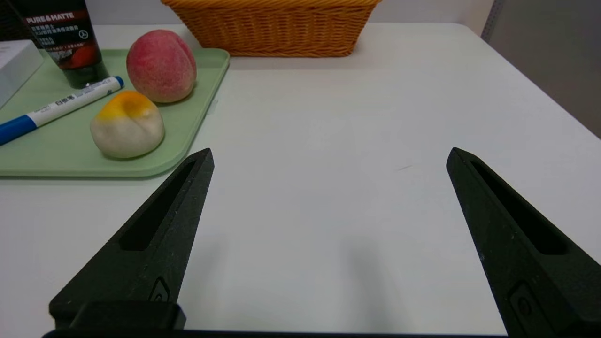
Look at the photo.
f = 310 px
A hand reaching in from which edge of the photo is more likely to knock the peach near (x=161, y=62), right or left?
left
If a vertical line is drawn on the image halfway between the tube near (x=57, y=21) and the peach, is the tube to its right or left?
left
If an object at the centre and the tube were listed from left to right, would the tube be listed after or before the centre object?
before
